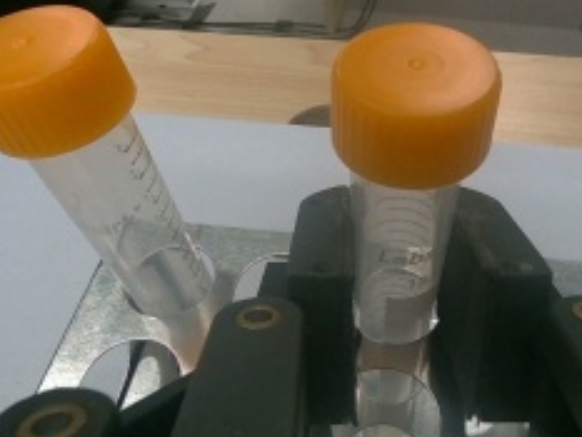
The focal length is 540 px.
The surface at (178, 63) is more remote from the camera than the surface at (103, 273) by 20.9 cm.
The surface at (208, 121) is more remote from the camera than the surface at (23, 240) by 3.7 cm.
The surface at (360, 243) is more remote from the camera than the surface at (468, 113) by 2.3 cm.
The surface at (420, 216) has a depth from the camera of 6.8 cm.
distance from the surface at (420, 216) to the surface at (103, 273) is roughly 7.7 cm
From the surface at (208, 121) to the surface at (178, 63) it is 8.5 cm.
